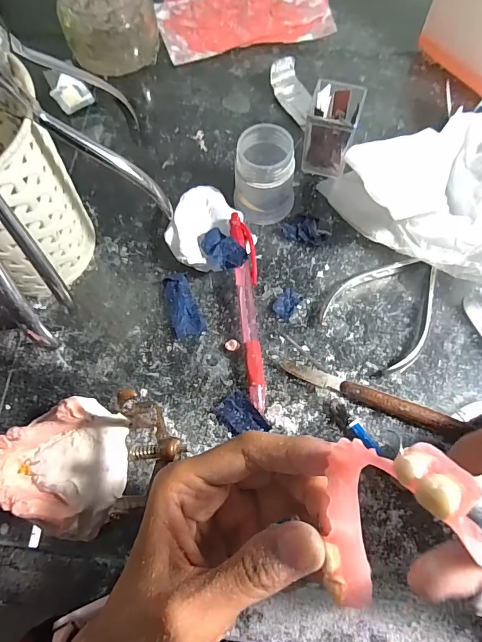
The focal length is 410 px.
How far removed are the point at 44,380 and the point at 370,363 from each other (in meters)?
0.217

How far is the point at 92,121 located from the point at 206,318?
0.211 metres

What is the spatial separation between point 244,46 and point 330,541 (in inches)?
15.81

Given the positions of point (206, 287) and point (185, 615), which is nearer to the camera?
point (185, 615)

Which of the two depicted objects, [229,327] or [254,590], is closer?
[254,590]

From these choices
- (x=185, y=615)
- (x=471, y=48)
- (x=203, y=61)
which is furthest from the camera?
(x=203, y=61)

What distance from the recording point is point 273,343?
0.274 m

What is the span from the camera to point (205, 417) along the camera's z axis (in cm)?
25.6

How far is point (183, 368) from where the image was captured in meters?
0.270

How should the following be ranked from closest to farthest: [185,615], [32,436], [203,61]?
[185,615] < [32,436] < [203,61]

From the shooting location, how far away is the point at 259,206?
0.298 meters

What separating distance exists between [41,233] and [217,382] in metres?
0.138

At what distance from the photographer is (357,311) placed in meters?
0.282

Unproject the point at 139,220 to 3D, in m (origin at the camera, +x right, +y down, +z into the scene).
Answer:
(-0.076, -0.073, 0.319)

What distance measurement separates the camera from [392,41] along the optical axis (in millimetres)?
383

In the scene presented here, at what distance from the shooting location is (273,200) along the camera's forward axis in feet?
0.969

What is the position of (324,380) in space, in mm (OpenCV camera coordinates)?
(54, 40, 259)

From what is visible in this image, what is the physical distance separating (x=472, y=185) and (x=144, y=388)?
0.823ft

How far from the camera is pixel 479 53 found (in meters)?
0.334

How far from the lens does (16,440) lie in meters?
0.227

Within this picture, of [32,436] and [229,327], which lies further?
[229,327]

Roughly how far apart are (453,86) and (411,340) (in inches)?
9.12

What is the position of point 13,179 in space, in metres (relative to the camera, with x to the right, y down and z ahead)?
(-0.113, -0.068, 0.215)
